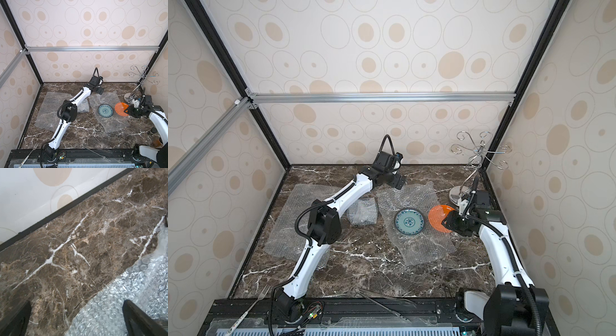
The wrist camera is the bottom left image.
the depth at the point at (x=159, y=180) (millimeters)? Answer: 320 mm.
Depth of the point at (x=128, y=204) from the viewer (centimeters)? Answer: 28.7 cm.
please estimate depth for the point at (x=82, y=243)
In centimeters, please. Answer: 24.3 cm.
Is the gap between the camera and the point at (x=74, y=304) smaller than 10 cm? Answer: No.
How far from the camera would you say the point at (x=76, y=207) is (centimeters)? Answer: 27.8 cm.
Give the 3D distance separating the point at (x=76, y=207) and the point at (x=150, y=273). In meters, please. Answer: 0.246 m.
